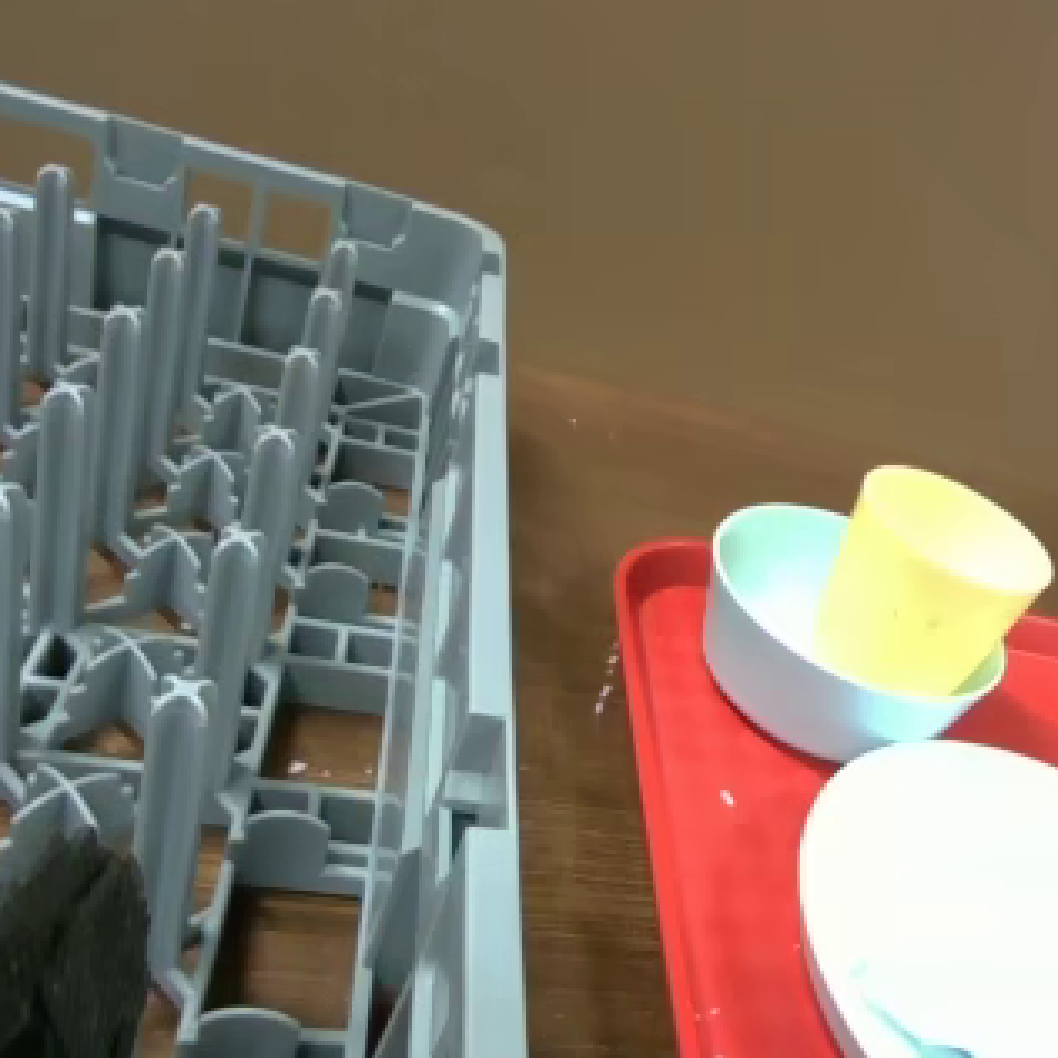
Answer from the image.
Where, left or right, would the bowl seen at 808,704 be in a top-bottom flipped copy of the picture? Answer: right
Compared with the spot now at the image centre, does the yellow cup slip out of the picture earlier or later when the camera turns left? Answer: earlier
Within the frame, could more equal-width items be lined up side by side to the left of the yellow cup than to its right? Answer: yes
